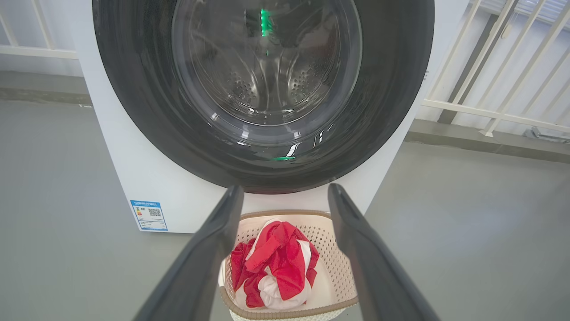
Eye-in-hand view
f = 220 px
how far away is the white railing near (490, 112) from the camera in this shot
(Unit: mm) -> 1365 mm.
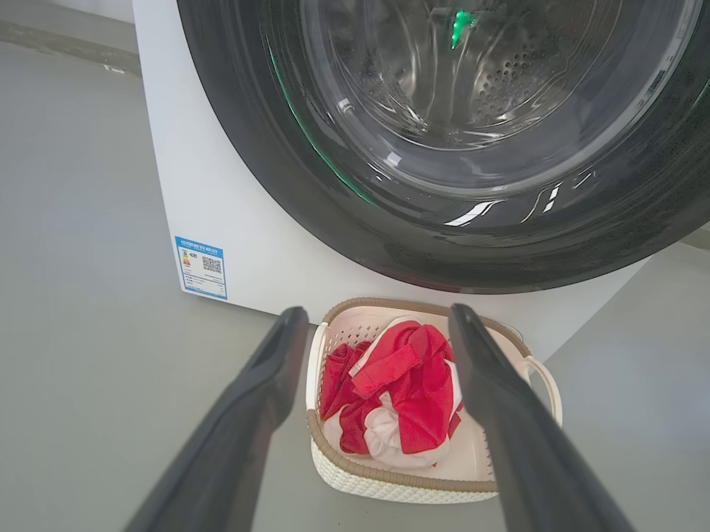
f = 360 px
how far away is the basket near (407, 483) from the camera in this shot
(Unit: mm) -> 323 mm.
